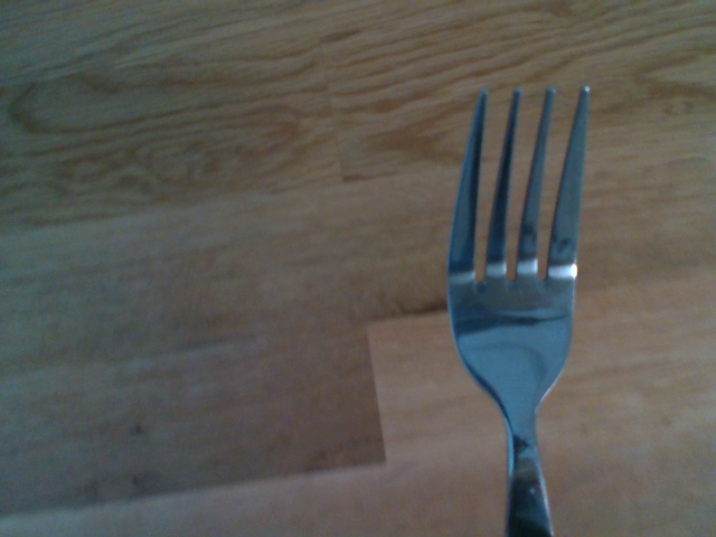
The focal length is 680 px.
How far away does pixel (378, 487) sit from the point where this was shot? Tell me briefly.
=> It's roughly 22.9 centimetres from the lens.
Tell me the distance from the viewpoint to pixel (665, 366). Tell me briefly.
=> It's roughly 22.8 centimetres from the lens.
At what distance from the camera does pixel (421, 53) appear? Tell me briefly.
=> 22.8 centimetres or so.
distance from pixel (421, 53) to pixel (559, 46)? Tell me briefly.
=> About 4.6 centimetres, straight-line.
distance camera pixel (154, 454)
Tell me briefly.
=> 23.0 centimetres, roughly.
